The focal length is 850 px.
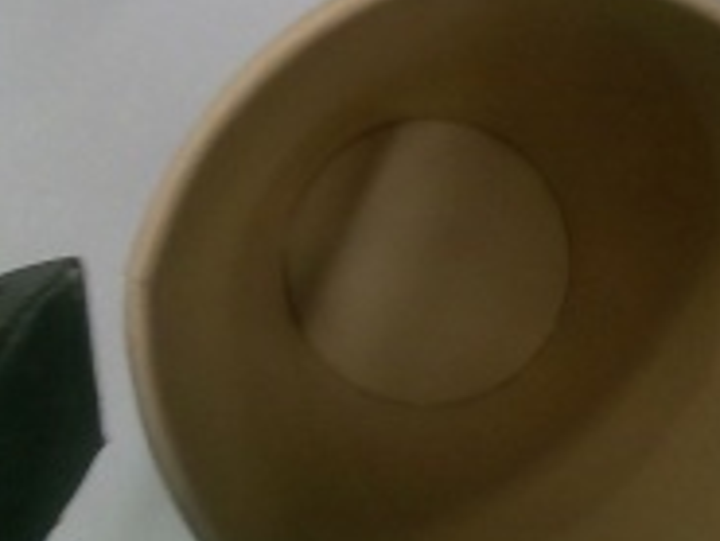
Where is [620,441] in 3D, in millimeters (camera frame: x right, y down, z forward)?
(31, 20, 101)

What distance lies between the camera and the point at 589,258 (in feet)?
0.446

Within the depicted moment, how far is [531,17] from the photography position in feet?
0.275

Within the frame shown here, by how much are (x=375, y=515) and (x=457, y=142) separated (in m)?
0.072

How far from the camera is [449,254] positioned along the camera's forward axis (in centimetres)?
15.1

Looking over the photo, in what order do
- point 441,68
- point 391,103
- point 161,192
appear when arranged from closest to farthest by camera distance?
point 161,192 → point 441,68 → point 391,103

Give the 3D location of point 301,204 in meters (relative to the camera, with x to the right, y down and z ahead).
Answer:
(-0.010, -0.012, 0.149)

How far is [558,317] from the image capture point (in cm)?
14.8

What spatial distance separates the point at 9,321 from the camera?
78 millimetres

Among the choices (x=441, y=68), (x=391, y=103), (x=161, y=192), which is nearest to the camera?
(x=161, y=192)

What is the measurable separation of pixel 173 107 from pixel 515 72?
75mm

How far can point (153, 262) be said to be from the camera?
0.070 metres

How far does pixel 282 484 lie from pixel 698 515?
4.3cm

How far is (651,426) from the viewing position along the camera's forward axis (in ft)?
0.324

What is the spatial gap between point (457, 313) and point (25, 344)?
0.292ft

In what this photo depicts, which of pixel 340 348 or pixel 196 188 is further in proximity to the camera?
pixel 340 348

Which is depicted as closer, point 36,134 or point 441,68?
point 441,68

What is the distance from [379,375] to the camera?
15.3 cm

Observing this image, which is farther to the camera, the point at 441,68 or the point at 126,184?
the point at 126,184

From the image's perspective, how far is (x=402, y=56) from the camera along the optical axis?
0.093 meters

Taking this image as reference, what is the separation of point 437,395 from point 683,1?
0.316 feet

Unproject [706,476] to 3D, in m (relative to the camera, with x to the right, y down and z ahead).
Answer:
(0.036, 0.021, 0.088)

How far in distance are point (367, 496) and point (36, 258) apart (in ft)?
0.281
